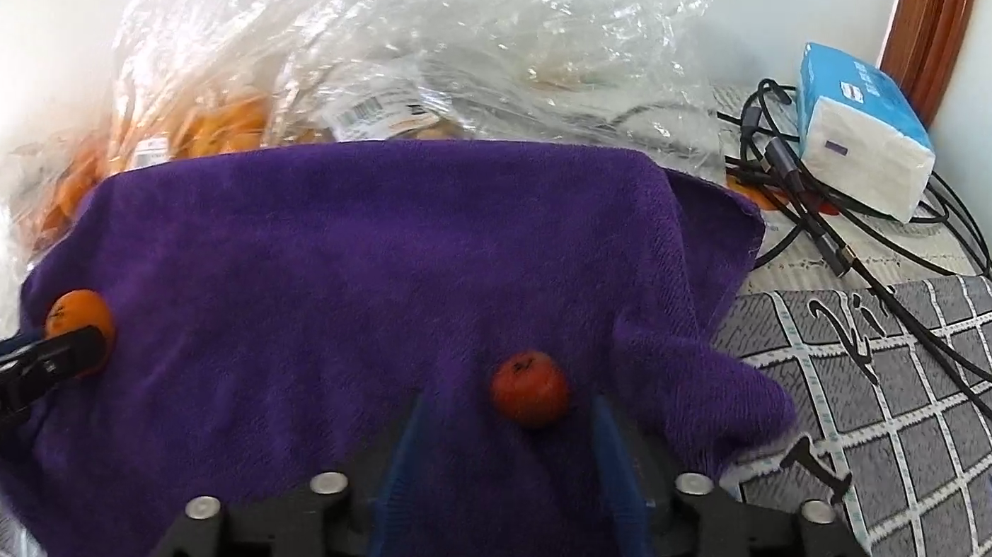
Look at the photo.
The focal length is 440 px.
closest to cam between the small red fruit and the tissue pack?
the small red fruit
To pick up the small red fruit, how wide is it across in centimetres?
approximately 2.2 centimetres
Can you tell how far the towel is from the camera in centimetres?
approximately 17.4 centimetres
